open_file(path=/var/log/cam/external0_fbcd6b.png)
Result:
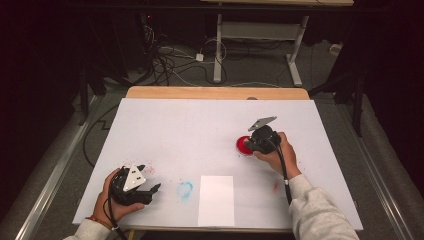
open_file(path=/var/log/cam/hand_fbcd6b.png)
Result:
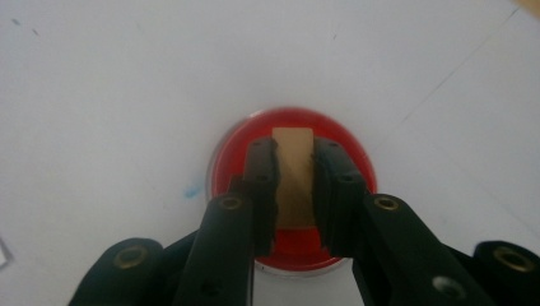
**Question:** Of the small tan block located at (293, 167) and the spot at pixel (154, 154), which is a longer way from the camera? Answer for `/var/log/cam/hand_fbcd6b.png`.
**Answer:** the spot at pixel (154, 154)

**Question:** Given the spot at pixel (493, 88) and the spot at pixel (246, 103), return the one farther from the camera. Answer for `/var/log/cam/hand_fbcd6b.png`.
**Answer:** the spot at pixel (493, 88)

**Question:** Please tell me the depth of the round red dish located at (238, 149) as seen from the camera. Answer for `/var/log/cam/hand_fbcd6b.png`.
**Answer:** 13.1 cm

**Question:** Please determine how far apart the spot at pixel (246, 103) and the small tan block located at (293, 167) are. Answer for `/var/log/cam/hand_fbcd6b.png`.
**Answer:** 6.8 cm

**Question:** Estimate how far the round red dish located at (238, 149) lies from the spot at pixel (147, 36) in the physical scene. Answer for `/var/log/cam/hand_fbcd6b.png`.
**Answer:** 9.4 cm

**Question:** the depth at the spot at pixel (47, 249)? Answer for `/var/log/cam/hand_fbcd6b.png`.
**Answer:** 11.8 cm

